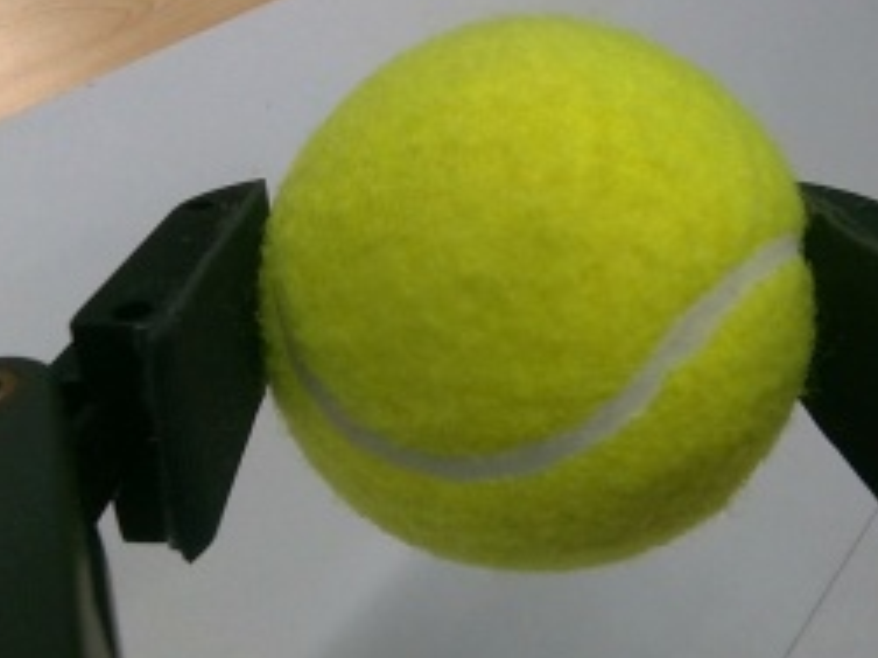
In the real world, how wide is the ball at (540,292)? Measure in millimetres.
Approx. 55 millimetres

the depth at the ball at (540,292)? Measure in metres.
Approx. 0.061 metres

